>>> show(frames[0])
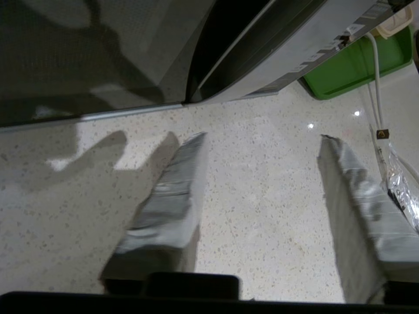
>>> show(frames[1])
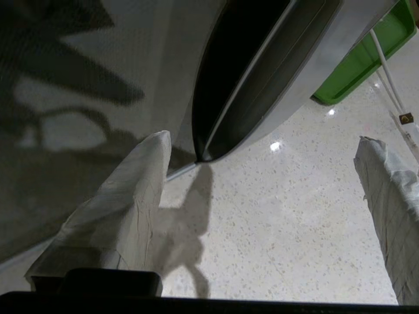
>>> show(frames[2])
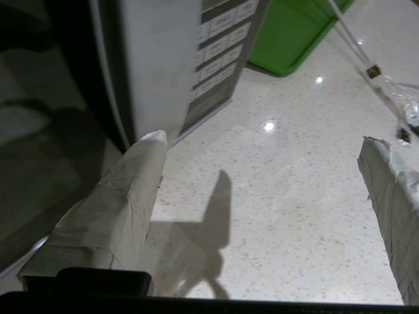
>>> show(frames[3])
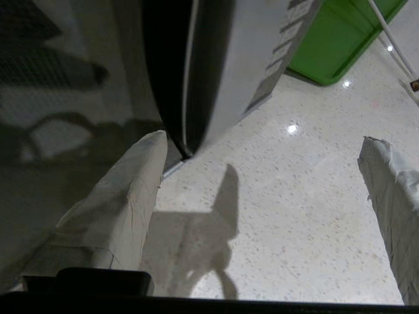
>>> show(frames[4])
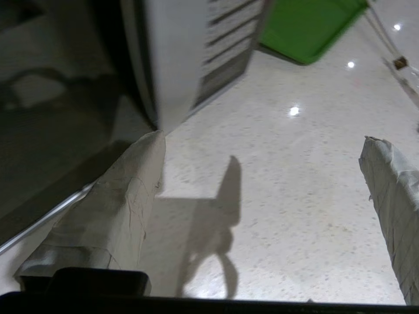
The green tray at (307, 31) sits 39.7 cm from the camera.
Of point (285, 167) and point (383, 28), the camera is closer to point (285, 167).
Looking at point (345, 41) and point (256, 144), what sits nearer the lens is point (256, 144).
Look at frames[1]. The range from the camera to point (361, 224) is 33.8 cm.
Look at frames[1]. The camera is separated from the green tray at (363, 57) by 46.8 cm.
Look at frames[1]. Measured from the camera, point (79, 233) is 7.6 cm away.
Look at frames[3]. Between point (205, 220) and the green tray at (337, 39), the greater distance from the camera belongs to the green tray at (337, 39).
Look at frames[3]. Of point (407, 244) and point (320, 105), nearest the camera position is point (407, 244).
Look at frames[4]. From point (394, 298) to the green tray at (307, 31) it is 36.0 cm.
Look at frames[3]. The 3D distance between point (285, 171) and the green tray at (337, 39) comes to 24.6 cm.
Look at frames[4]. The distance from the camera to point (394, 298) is 27.6 cm.
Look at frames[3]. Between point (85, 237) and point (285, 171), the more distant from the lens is point (285, 171).
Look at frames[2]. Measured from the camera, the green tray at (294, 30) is 42.0 cm away.
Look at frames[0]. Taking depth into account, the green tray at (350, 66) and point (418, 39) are 133.8 cm apart.
